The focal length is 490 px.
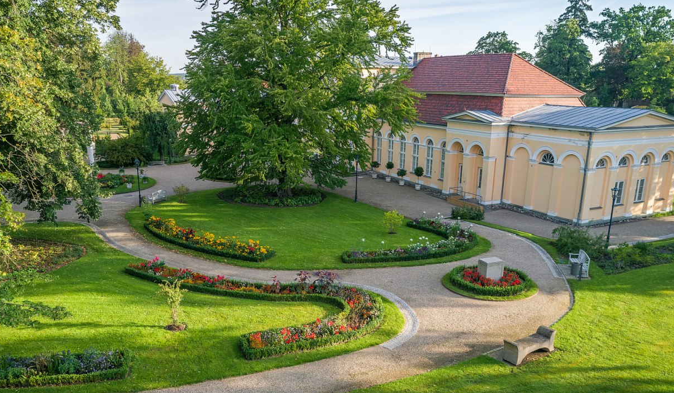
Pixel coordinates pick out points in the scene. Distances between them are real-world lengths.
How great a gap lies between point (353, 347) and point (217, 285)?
248 inches

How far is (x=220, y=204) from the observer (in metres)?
30.1

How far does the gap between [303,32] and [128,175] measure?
19263 millimetres

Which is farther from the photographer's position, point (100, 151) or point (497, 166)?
point (100, 151)

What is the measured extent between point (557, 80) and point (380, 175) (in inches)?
586

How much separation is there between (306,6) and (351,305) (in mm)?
20252

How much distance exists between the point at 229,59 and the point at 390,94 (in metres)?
9.86

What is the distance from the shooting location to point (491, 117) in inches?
1220

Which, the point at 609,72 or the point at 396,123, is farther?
the point at 609,72

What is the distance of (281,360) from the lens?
12553 millimetres

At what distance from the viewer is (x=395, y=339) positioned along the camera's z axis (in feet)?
46.7

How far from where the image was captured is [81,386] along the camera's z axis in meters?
10.9

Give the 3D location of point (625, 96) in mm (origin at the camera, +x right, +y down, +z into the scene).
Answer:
(39312, -13693, 68865)

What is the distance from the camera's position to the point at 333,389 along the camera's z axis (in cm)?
1146

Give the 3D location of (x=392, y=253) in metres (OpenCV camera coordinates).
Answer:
(2.41, 2.52, 21.68)

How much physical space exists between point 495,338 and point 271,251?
10373 millimetres

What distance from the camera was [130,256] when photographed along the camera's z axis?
2062 cm

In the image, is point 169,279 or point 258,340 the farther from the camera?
point 169,279

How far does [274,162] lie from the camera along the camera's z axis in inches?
1058

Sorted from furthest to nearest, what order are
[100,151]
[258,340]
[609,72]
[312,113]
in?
[609,72] > [100,151] > [312,113] > [258,340]

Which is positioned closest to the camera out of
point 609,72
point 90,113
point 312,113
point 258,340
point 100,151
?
point 258,340

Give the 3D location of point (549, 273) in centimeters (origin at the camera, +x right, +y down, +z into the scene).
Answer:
(883, 318, 2073)

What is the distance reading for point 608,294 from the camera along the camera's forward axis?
18361 millimetres
